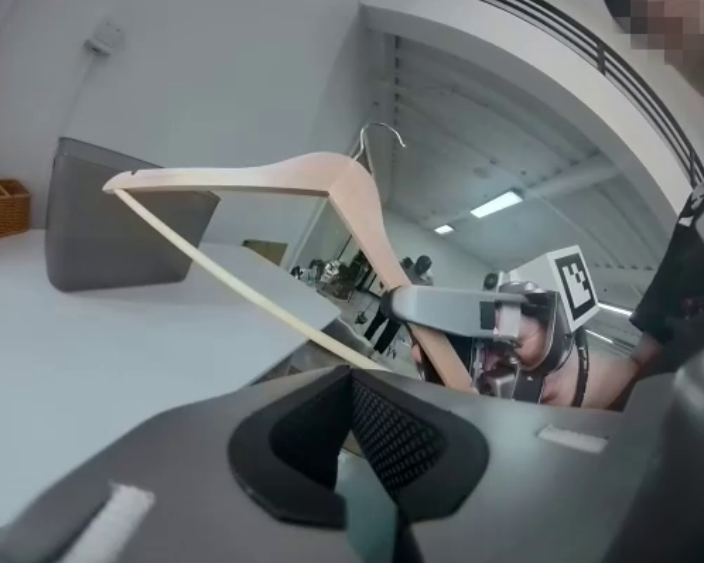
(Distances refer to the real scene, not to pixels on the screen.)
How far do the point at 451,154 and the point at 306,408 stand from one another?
10.208 feet

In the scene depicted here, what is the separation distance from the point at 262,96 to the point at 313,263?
116.62 inches

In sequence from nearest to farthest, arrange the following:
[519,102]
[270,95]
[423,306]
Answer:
1. [423,306]
2. [270,95]
3. [519,102]

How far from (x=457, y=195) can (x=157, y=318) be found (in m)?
3.983

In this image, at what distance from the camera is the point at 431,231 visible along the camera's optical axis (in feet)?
15.111

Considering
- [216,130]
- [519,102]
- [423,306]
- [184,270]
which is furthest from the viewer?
[519,102]

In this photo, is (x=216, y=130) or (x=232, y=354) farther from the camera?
(x=216, y=130)

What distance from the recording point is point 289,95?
0.859 meters

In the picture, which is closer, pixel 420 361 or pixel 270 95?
pixel 420 361

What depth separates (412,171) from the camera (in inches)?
131.01

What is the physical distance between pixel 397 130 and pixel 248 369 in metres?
3.125

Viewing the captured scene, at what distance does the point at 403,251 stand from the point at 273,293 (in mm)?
4201

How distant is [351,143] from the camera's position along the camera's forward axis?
193.1cm

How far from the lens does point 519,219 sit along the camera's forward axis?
2.772 metres

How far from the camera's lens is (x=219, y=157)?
0.754m

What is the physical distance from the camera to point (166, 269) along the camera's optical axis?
0.406m

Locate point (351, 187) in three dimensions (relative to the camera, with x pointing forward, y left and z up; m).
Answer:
(0.173, 0.000, 0.081)

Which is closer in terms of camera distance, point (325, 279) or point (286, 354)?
point (286, 354)

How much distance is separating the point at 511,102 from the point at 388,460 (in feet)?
7.466

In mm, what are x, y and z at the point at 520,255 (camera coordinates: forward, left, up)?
(3662, -3428, 481)

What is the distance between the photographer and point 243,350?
409mm

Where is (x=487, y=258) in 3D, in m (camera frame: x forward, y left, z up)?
(4.490, -3.153, 0.508)

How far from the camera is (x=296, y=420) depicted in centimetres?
7.0
